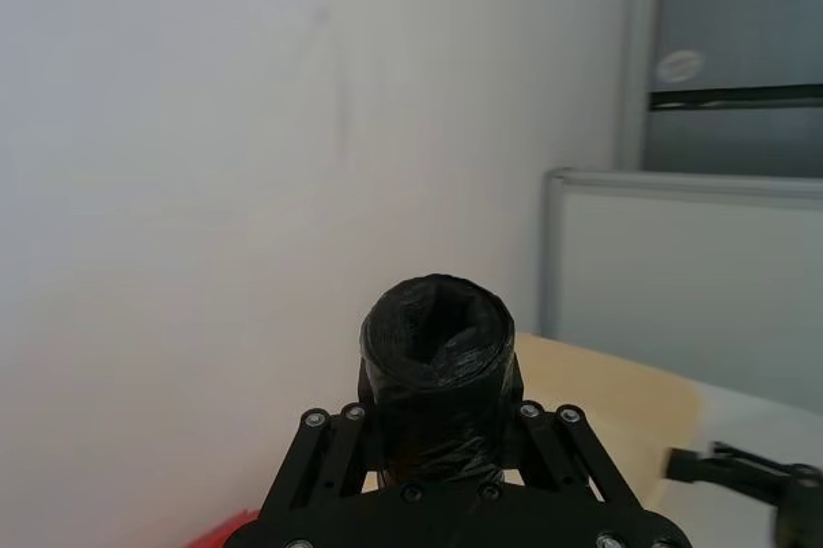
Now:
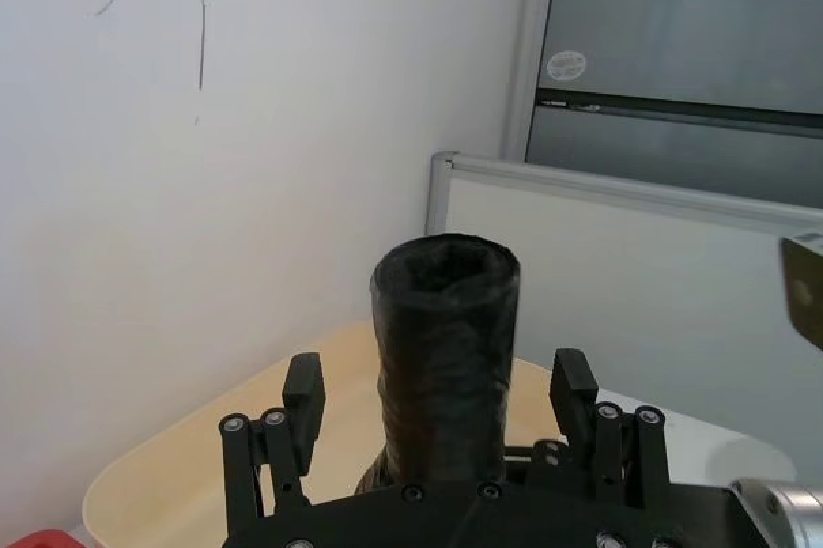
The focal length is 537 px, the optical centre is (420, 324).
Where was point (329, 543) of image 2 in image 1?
on the gripper
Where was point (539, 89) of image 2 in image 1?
[652, 93]
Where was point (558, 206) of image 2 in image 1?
[677, 210]
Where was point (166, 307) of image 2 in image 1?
[319, 333]
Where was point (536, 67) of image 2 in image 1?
[647, 72]
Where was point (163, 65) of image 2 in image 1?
[310, 136]
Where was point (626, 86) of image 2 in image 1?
[748, 78]
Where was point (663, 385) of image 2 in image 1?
[810, 389]
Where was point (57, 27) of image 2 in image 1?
[236, 123]
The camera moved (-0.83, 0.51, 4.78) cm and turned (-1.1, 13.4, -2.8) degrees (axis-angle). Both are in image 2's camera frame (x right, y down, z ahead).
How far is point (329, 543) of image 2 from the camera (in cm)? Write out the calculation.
In image 1: it moves with the camera, so can't triangulate
Estimated depth ≈ 10.9 cm
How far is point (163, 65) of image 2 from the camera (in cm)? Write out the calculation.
In image 1: (310, 136)
Lens distortion: small
With the camera's turn undone = (310, 136) rotated by (1.1, -13.4, 2.8) degrees = (179, 100)
Disparity in y = 100 - 65 = 35 px
Pixels from centre = 100 - 324 = -224 px
Depth = (focal length * move down - pixels from centre * move ahead) / disparity = (537 * 0.51 - (-224) * 4.78) / 35 = (273.87 - (-1070.72)) / 35 = 1344.59 / 35 = 38.4 cm
